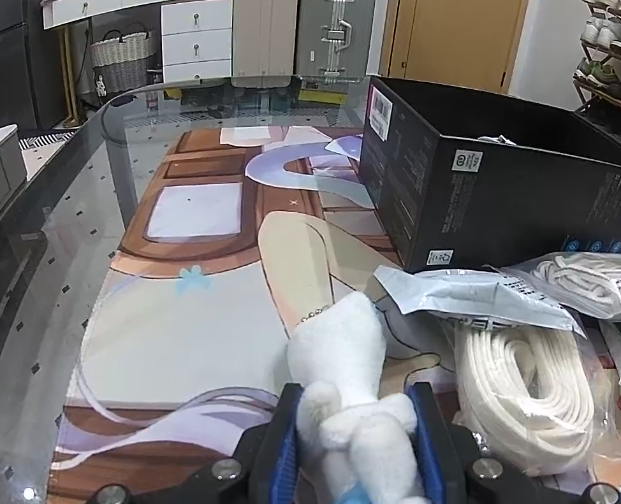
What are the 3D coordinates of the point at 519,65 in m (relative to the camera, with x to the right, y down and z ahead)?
(1.394, -1.353, 2.227)

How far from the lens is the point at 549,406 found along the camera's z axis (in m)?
0.10

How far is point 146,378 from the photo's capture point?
0.14 meters

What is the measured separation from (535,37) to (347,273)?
274.0cm

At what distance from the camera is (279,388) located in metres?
0.14

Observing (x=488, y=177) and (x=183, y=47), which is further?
(x=183, y=47)

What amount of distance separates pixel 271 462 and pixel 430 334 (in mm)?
103

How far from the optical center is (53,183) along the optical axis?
11.87 inches

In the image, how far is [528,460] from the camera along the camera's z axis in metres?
0.10

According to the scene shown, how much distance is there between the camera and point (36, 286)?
0.586 ft

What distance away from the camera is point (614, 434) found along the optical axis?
11.3 centimetres

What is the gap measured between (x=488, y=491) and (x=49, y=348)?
7.03 inches

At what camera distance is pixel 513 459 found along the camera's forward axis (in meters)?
0.10

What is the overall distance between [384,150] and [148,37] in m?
1.94

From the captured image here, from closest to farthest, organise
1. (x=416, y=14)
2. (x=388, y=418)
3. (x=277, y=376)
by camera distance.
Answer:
(x=388, y=418) → (x=277, y=376) → (x=416, y=14)

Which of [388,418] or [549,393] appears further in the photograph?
[549,393]

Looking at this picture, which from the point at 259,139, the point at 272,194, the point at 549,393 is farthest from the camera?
the point at 259,139

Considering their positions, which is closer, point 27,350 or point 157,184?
point 27,350

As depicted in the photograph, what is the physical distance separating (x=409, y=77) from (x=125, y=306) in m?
2.53

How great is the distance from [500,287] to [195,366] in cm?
12.1

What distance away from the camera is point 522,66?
2.21 metres

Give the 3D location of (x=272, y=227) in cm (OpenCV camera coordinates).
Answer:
(-2.2, -1.4, 22.1)

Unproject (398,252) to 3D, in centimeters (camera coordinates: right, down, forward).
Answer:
(4.5, 0.0, 19.9)
